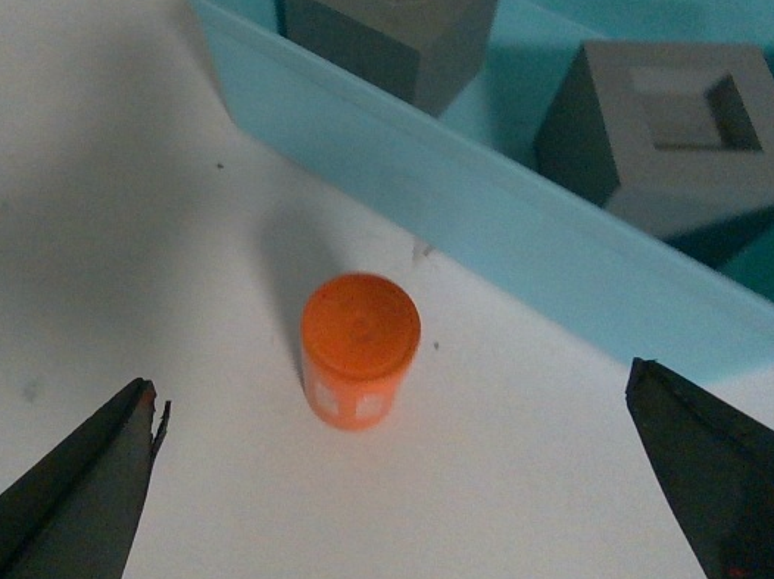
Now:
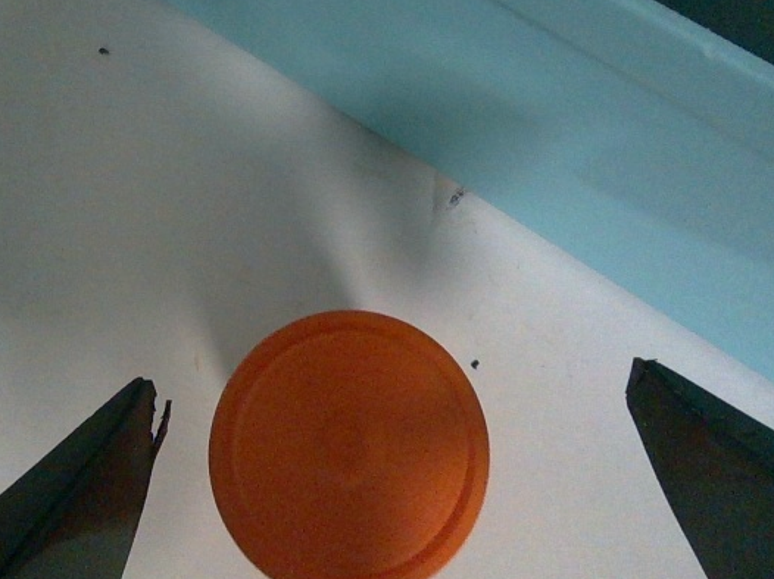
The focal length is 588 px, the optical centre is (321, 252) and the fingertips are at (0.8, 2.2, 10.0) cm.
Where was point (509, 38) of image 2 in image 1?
[440, 163]
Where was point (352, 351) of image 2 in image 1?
[365, 290]
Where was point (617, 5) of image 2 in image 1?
[485, 155]
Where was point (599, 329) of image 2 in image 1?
[517, 330]
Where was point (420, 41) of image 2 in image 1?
[399, 164]
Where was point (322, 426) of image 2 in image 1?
[350, 318]
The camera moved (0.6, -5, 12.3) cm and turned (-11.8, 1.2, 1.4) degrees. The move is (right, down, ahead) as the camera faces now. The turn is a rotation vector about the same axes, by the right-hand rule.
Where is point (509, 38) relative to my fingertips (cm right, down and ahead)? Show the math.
Match in image 1: (440, 163)
Lens distortion: small
Without the rotation = (440, 163) rotated by (11.8, -1.2, -1.4) degrees = (430, 31)
Shift in x = 430 − 509 = -79 px
Pixels from centre = 430 − 321 = 109 px
Depth = (focal length × move right − pixels from centre × move ahead) ÷ shift = (588 × 0.6 − 109 × 12.3) ÷ (-79) = (352.8 − 1340.7) ÷ (-79) = -987.9 ÷ (-79) = 12.5 cm
Right of the camera = (x − centre x) × depth ÷ focal length = (509 − 321) × 12.5 ÷ 588 = 4.0 cm
Down from the camera = (y − centre y) × depth ÷ focal length = (38 − 252) × 12.5 ÷ 588 = -4.5 cm
Offset = (right, down, depth) − fingertips = (4.0, -4.5, 12.5) − (0.8, 2.2, 10.0) = (3.2, -6.7, 2.5) cm
Is that point where the fingertips would close? no
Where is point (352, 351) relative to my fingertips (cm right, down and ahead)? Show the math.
Match in image 1: (365, 290)
Lens distortion: small
Without the rotation = (365, 290) rotated by (11.8, -1.2, -1.4) degrees = (352, 167)
Shift in y = 167 − 351 = -184 px
Pixels from centre = 167 − 252 = -85 px
Depth = (focal length × move down − pixels from centre × move ahead) ÷ shift = (588 × (-5) − (-85) × 12.3) ÷ (-184) = (-2940 − (-1045.5)) ÷ (-184) = -1894.5 ÷ (-184) = 10.3 cm
Right of the camera = (x − centre x) × depth ÷ focal length = (352 − 321) × 10.3 ÷ 588 = 0.5 cm
Down from the camera = (y − centre y) × depth ÷ focal length = (351 − 252) × 10.3 ÷ 588 = 1.7 cm
Offset = (right, down, depth) − fingertips = (0.5, 1.7, 10.3) − (0.8, 2.2, 10.0) = (-0.3, -0.5, 0.3) cm
Is that point where the fingertips would close? yes
